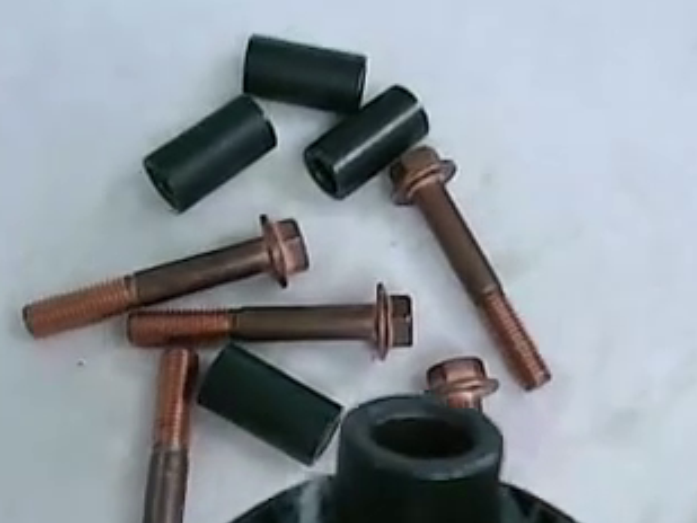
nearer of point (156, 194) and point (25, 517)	Point (25, 517).
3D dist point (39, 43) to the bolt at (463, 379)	16.0 cm.
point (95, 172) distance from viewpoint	30.2 cm.
